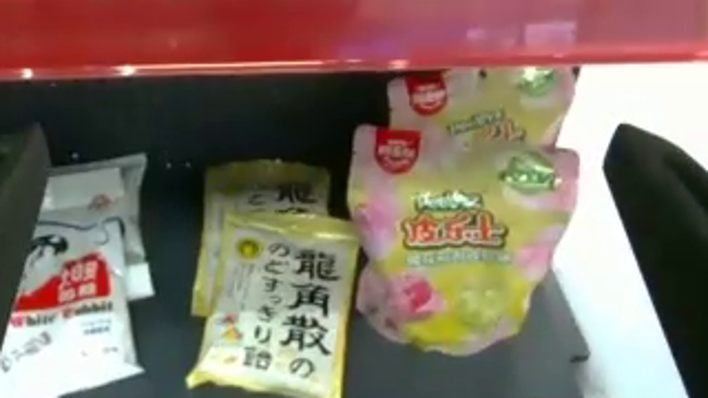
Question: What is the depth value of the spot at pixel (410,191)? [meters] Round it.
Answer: 0.59

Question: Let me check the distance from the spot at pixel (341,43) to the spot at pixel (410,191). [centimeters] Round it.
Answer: 29

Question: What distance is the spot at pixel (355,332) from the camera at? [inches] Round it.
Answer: 27

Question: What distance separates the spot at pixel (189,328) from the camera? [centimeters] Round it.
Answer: 67

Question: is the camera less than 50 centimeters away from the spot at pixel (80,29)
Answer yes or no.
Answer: yes

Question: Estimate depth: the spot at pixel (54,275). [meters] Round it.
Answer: 0.65

